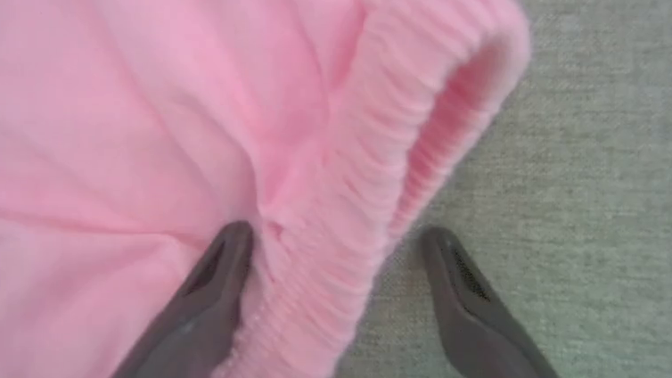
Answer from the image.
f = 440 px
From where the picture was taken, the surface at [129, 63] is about 108mm away.
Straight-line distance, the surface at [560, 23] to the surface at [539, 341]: 66mm.
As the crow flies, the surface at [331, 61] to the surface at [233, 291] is 53mm.
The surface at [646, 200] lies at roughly 89mm from the camera.
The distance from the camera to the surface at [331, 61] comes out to 98mm.
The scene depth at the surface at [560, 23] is 93mm.
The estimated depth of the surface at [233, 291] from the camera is 88mm.
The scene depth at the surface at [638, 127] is 89mm.
